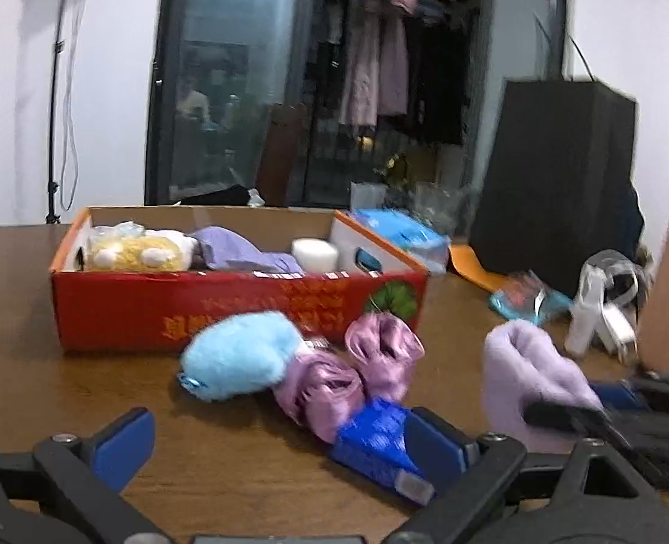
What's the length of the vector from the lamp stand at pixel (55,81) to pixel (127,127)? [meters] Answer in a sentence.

Measured in 3D, the distance from the lamp stand at pixel (55,81) to pixel (127,127) is 0.39 m.

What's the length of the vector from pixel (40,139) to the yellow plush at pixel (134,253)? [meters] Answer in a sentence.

Measured in 3D, the distance from pixel (40,139) to the yellow plush at pixel (134,253) is 1.62 m.

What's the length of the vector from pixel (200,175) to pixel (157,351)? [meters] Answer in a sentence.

Measured in 3D, the distance from pixel (200,175) to pixel (157,351) is 1.84 m.

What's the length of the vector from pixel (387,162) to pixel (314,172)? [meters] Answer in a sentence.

Measured in 3D, the distance from pixel (387,162) to pixel (314,172) is 0.66 m.

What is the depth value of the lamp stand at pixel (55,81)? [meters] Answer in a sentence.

From where the picture was taken, the lamp stand at pixel (55,81) is about 1.35 m away.

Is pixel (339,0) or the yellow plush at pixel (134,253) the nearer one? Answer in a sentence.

Between pixel (339,0) and the yellow plush at pixel (134,253), the one that comes first in depth is the yellow plush at pixel (134,253).

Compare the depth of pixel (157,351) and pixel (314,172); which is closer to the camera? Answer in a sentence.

Pixel (157,351) and pixel (314,172) differ in depth, and the closer of them is pixel (157,351).

